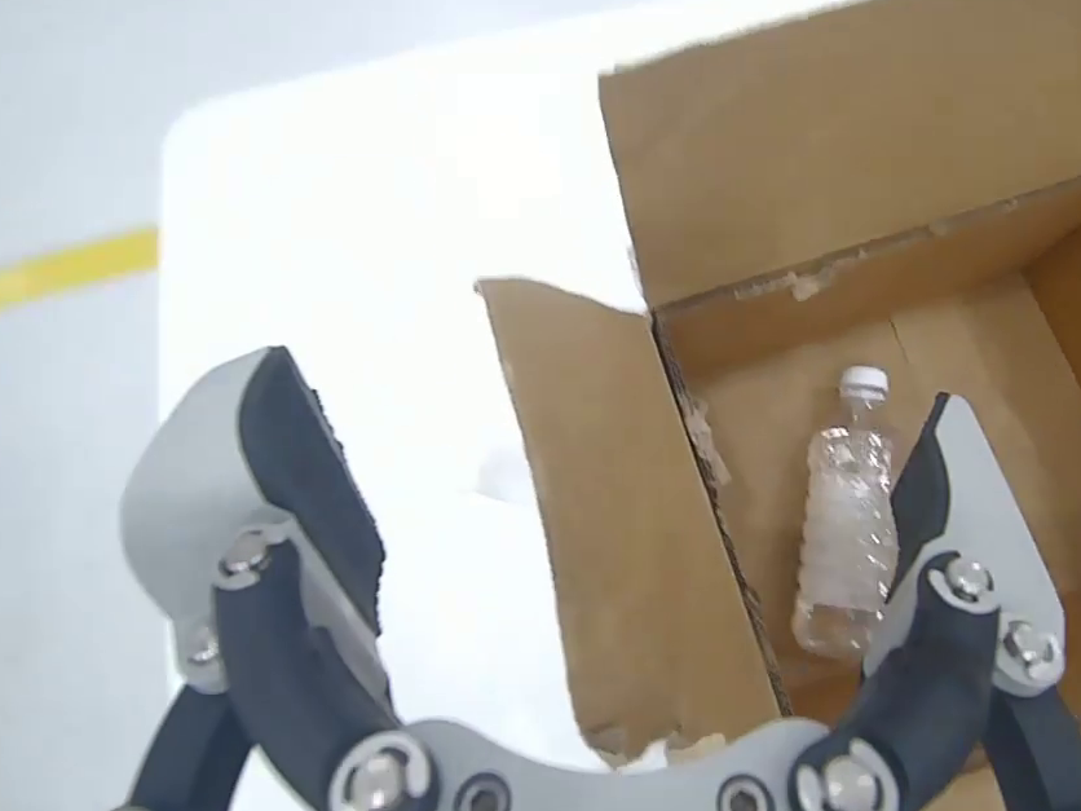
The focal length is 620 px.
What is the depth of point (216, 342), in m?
0.485
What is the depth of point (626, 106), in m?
0.230
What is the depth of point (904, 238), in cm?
31.4
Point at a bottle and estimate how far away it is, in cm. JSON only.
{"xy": [846, 564], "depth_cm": 38.4}
